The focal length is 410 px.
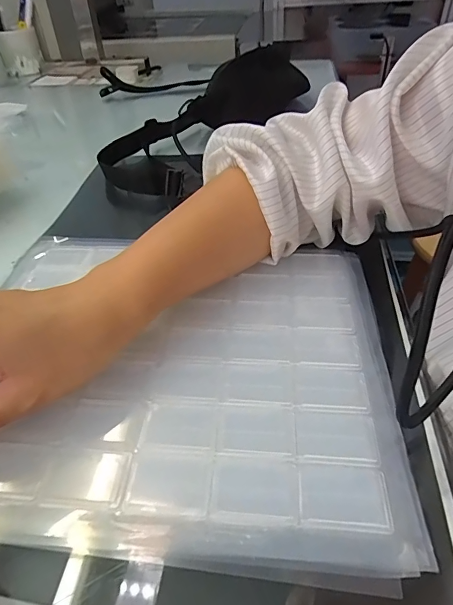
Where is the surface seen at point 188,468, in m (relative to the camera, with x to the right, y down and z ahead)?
(-0.019, 0.084, 0.211)

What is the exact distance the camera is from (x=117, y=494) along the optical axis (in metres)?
0.202

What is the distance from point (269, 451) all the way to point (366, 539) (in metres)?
0.057

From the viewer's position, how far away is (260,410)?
23.5 cm

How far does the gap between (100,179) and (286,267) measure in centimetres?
28.9

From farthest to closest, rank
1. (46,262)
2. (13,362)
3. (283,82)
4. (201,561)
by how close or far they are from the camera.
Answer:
1. (283,82)
2. (46,262)
3. (13,362)
4. (201,561)

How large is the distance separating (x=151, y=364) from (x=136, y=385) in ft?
0.057

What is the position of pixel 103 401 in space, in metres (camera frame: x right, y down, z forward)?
(-0.072, 0.058, 0.244)

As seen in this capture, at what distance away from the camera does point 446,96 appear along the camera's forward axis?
25.1cm

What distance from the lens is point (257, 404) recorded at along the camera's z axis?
0.238 meters

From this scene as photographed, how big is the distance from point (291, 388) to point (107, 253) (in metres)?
0.209

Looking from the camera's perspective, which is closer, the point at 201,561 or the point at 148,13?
the point at 201,561

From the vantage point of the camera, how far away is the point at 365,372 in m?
0.253

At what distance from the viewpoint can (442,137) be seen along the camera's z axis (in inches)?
10.11

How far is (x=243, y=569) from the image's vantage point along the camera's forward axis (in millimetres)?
182

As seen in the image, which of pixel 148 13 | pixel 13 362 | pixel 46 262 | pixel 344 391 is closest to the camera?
pixel 13 362

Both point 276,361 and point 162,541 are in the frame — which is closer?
point 162,541

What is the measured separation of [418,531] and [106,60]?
1.118m

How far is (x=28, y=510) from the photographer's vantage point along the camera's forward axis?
197mm

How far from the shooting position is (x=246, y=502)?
200mm

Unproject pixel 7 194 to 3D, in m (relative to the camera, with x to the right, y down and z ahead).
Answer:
(-0.253, -0.125, 0.472)

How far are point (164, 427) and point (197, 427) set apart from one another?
0.018 metres

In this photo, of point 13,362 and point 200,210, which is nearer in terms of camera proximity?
point 13,362
